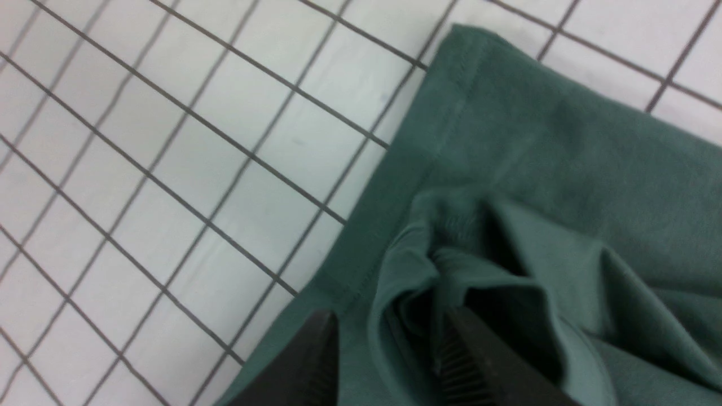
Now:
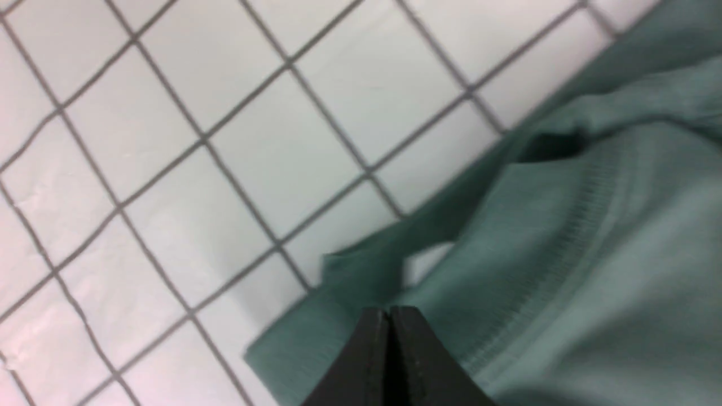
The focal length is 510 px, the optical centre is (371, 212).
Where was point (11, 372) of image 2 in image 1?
out of view
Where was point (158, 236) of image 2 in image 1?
out of view
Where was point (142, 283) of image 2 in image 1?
out of view
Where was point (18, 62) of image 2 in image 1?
out of view
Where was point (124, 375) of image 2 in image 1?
out of view
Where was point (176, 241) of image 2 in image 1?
out of view
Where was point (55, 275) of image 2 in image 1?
out of view
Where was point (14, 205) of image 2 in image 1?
out of view
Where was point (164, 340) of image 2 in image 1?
out of view
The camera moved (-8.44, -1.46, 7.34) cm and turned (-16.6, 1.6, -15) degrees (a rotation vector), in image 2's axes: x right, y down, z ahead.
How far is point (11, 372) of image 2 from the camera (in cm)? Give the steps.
In image 1: out of view, so can't triangulate
Depth ≈ 20.2 cm
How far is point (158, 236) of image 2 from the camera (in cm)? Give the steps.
In image 1: out of view, so can't triangulate
Depth ≈ 18.5 cm
